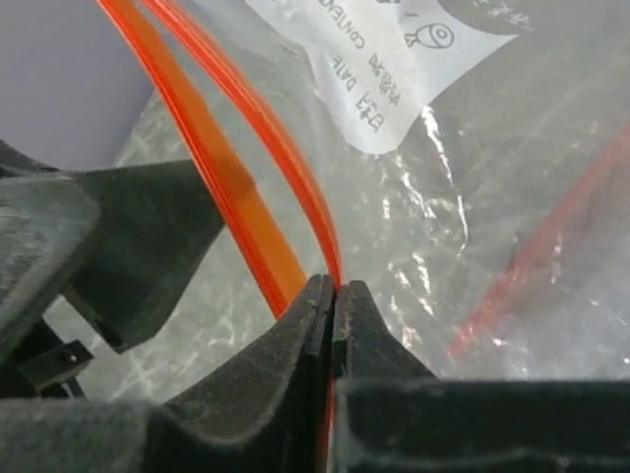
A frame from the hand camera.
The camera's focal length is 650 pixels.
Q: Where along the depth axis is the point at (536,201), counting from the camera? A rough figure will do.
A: 30 cm
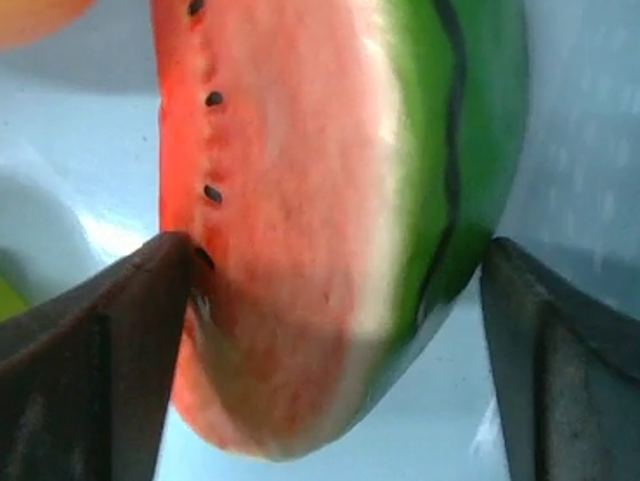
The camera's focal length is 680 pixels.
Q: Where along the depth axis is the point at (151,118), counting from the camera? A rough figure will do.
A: 15 cm
